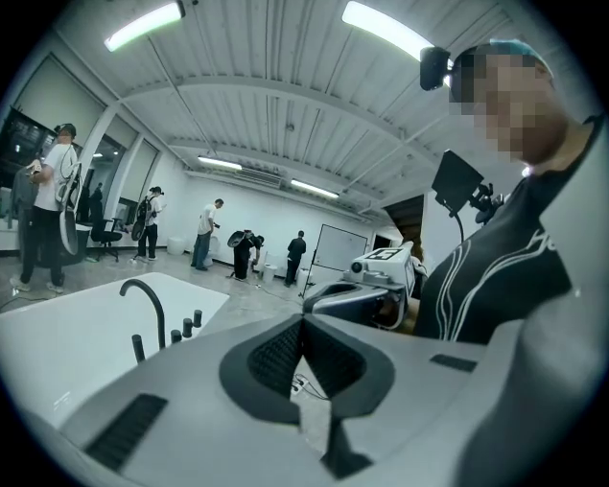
Operator: What's the range from the camera to the spot at 265,200? Use m.
Robot: 3.85 m.
Operator: How far back from the lens is the spot at 383,197? Use m.
Robot: 2.99 m.
Operator: Could you estimate how far the spot at 341,118 is from the camera? Use m.
Robot: 1.44 m.
Operator: At what distance from the camera does the spot at 292,113 appear? Use m.
Robot: 1.52 m.
Operator: how far is the spot at 341,118 from the spot at 386,213 in real life
Use m.
Robot: 2.90 m.
